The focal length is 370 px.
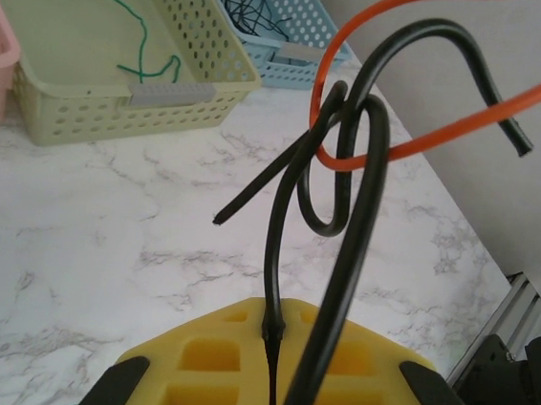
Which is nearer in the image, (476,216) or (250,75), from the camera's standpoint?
(250,75)

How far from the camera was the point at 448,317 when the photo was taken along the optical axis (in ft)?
1.621

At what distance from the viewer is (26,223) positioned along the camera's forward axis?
27.5cm

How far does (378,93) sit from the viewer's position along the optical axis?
0.718 metres

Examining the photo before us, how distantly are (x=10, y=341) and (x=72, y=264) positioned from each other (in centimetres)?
6.3

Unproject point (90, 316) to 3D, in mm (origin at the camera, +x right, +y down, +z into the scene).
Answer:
(-131, 83, 268)

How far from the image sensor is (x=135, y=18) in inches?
17.31

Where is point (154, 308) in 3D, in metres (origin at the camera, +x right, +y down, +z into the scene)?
(-0.093, 0.084, 0.296)

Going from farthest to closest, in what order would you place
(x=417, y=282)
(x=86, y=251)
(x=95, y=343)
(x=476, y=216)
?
(x=476, y=216) > (x=417, y=282) > (x=86, y=251) > (x=95, y=343)

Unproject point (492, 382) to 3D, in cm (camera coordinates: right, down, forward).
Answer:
(25.1, 20.3, 41.4)

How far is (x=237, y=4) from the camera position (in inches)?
22.70

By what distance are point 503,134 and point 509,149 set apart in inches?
1.15

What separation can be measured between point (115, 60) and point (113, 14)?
73mm

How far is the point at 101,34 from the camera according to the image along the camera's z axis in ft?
1.309

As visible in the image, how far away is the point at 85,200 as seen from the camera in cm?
30.8

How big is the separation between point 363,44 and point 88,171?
670 mm

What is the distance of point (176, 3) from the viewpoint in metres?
0.442

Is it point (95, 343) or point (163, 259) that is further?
point (163, 259)

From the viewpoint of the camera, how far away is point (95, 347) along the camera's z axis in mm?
261

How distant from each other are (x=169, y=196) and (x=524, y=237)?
2.086ft

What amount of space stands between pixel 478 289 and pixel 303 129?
36.4 cm

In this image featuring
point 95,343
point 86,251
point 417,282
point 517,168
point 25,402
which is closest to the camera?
point 25,402
